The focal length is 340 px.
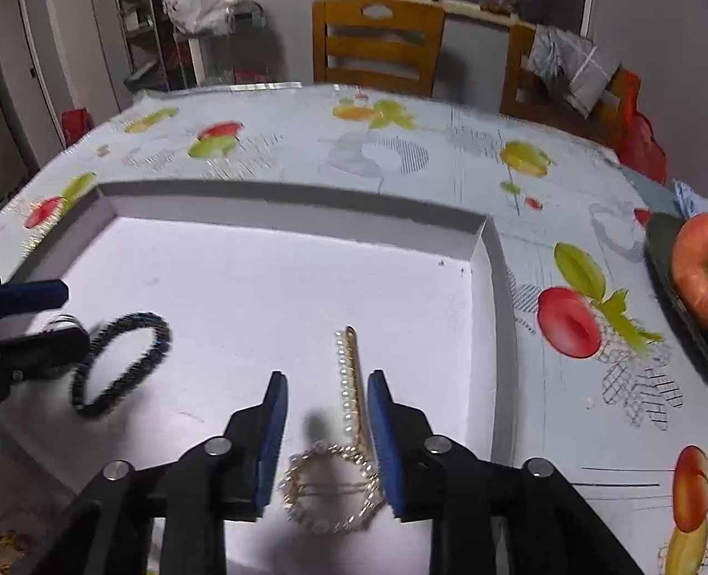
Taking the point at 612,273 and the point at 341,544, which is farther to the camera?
the point at 612,273

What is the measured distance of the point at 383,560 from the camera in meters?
0.100

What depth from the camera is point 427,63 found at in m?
0.817

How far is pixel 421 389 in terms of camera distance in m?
0.150

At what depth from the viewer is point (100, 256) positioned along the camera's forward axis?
0.660 ft

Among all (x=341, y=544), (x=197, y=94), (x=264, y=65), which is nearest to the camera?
(x=341, y=544)

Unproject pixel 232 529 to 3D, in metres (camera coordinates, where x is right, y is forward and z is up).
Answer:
(-0.047, 0.105, -0.097)

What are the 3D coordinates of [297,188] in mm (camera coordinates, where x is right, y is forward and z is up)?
(-32, 191, 58)

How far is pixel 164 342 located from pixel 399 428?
133 millimetres

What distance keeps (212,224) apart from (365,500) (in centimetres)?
19.5

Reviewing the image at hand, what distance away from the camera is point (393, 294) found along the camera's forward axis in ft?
0.604

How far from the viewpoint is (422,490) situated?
6.7 cm

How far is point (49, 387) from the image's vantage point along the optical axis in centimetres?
13.2

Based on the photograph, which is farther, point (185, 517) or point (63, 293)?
point (63, 293)

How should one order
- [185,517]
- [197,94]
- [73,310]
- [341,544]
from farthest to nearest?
[197,94], [73,310], [341,544], [185,517]

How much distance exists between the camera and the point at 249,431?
0.268ft

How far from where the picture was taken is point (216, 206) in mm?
208

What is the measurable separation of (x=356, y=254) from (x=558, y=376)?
137 millimetres

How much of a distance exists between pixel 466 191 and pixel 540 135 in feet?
0.718

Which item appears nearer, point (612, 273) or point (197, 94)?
point (612, 273)

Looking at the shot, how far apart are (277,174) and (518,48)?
0.897m

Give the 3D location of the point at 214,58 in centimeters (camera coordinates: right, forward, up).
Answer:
(-54.7, 108.5, 96.1)

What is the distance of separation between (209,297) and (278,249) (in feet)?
0.170
